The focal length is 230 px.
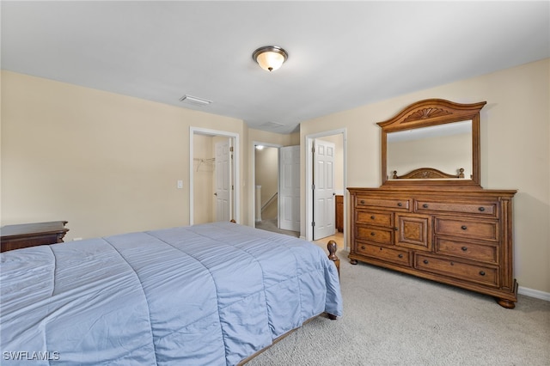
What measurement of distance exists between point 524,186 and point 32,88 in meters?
5.41

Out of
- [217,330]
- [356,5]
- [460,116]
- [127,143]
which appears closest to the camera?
[217,330]

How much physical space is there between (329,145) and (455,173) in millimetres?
2439

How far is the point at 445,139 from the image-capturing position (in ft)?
9.39

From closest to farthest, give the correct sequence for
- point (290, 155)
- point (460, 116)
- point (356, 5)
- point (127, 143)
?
point (356, 5), point (460, 116), point (127, 143), point (290, 155)

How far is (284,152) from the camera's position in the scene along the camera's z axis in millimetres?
5684

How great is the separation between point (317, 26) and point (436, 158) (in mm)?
2257

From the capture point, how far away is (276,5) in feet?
5.14

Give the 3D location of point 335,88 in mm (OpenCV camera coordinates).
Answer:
(774, -1213, 2943)

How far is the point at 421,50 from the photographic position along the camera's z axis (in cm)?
210

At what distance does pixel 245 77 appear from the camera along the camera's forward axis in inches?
104

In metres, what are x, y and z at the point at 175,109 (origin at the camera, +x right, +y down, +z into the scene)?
(-1.57, -1.16, 3.65)

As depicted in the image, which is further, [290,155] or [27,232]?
[290,155]

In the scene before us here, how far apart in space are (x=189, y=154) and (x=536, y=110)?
4319 millimetres

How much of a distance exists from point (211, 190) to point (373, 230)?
384 cm

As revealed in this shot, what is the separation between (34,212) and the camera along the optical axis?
2.60 m

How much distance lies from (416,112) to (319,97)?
1.30 meters

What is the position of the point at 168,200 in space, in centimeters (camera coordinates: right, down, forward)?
(-167, 27, 359)

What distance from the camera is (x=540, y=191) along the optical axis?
2.30m

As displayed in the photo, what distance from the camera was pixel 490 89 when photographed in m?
2.57

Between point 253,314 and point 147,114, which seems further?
point 147,114

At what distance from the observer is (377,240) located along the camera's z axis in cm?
307

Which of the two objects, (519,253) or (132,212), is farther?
(132,212)
